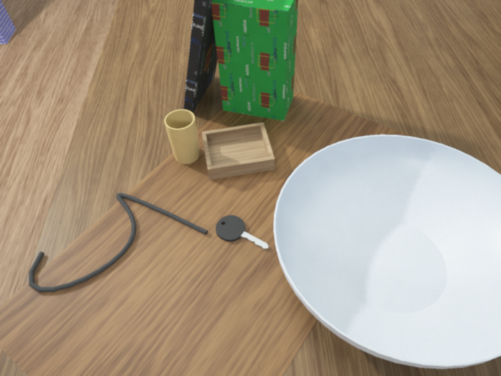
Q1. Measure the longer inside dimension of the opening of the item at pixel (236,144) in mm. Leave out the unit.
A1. 62

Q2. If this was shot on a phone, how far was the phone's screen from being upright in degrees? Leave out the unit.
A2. 50

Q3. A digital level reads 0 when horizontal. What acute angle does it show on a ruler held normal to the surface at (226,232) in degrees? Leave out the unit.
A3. 90

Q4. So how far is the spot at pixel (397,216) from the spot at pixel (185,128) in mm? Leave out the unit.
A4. 225

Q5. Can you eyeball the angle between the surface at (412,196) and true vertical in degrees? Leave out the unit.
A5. 59

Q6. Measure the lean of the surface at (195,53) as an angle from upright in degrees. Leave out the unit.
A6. 0

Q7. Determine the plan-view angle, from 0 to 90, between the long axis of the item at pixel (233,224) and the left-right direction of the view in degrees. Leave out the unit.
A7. 24

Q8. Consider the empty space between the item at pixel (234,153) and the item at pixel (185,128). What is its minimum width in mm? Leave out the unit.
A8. 5

